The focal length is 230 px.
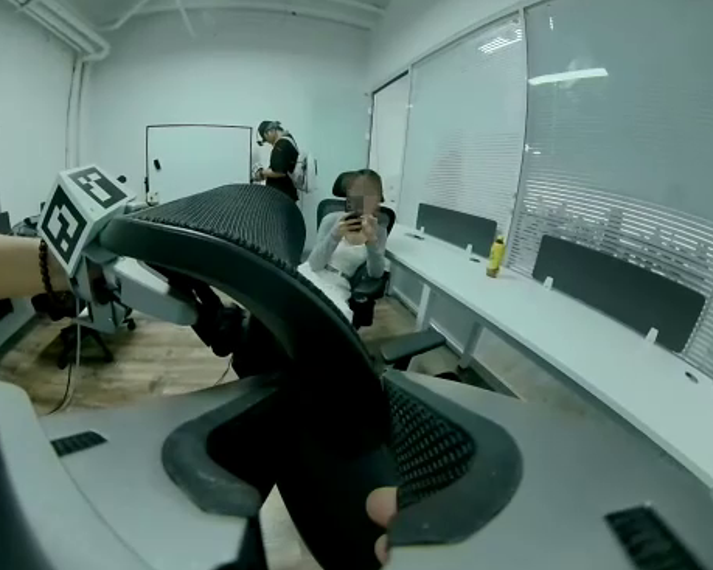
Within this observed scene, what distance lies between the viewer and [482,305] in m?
0.85

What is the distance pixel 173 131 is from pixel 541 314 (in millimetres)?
3468

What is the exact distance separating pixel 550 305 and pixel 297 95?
328.0 cm

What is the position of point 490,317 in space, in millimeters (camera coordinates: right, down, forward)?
(469, 122, 779)

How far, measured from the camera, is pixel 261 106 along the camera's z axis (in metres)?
2.26

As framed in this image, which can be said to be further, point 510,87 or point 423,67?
point 423,67

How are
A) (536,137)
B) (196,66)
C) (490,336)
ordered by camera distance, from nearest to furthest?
(536,137), (490,336), (196,66)

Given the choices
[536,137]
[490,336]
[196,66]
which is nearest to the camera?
[536,137]

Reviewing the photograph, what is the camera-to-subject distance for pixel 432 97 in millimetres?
1592

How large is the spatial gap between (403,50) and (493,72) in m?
1.33

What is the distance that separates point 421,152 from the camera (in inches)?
73.38

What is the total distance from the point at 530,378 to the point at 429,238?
1219mm

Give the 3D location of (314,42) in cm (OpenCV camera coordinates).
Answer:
(-50.2, -314.1, 209.6)

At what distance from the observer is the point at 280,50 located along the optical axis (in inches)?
79.30

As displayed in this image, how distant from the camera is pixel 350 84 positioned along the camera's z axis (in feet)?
8.13

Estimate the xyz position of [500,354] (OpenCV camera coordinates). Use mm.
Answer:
(970, 486, 1459)

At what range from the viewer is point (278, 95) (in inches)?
89.20

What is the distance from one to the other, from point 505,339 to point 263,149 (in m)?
3.10

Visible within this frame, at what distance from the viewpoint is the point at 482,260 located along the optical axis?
4.586 ft

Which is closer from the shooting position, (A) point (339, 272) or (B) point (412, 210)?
(A) point (339, 272)

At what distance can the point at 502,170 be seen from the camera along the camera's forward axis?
3.963 ft

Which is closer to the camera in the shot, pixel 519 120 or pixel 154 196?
pixel 519 120

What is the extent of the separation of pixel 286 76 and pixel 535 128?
9.361 ft
